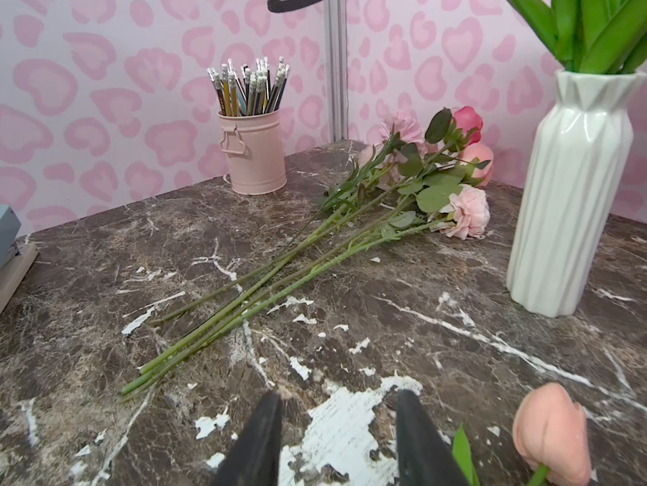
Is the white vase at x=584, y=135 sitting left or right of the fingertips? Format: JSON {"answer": "right"}
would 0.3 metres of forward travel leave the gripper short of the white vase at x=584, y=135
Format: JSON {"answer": false}
